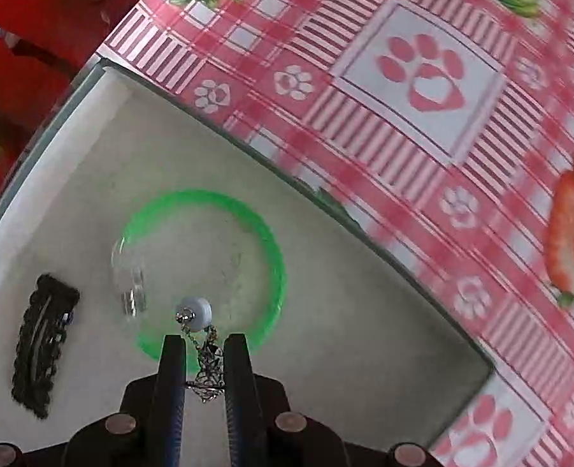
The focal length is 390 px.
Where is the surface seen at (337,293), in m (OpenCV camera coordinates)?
(0.022, 0.025, 0.165)

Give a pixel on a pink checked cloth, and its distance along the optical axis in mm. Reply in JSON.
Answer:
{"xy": [434, 70], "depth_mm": 178}

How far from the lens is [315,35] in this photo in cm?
18.5

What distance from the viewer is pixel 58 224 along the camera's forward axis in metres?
0.18

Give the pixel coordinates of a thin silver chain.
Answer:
(208, 370)

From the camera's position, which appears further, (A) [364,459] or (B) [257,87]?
(B) [257,87]

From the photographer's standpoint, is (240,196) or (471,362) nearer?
(471,362)

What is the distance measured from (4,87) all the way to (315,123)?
0.975ft

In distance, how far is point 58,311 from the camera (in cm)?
16.6

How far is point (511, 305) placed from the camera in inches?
6.49

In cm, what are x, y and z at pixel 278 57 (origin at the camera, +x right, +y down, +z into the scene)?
(-0.1, -8.9, 18.6)

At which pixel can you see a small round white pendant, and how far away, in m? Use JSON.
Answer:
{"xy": [193, 309], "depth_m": 0.127}

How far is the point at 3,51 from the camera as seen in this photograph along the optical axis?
0.732 ft

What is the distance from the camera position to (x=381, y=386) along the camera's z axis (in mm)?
161

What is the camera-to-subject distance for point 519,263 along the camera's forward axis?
166 mm

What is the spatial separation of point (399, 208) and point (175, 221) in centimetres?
10.2

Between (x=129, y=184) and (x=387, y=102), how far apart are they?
0.13 metres

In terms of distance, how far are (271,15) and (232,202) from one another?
10.7 cm

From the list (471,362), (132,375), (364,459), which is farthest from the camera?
(132,375)

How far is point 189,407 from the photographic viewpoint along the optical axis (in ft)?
0.54

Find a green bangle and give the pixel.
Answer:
[212,261]
